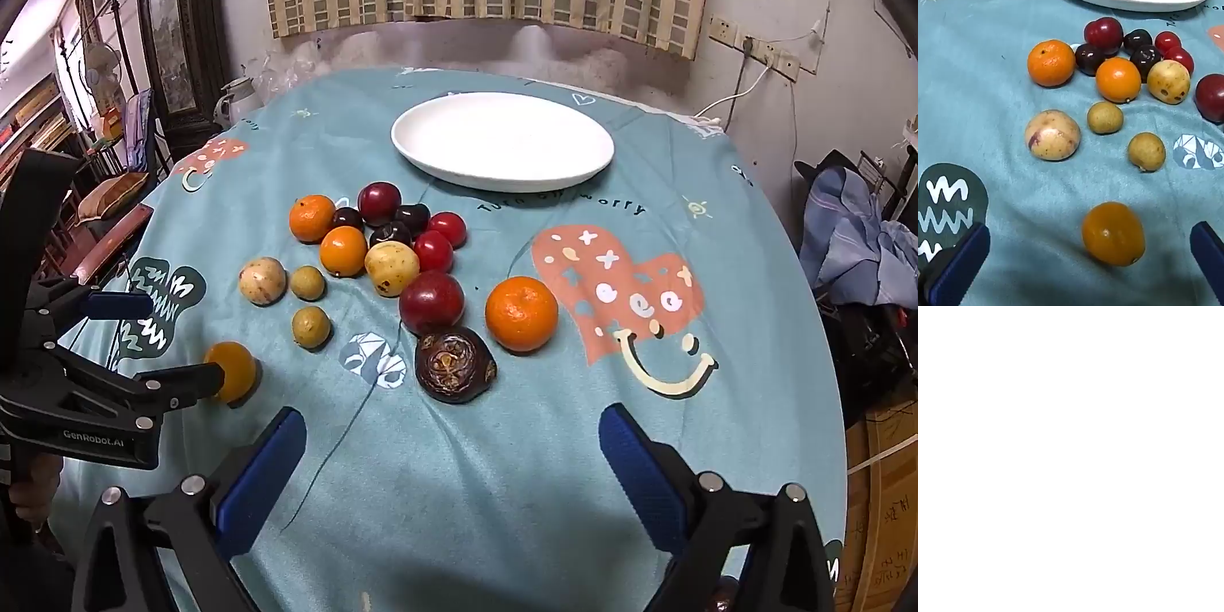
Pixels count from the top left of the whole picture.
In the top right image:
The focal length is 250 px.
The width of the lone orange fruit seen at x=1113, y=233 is 3.7 cm.
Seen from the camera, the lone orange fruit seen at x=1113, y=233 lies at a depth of 13.6 cm.
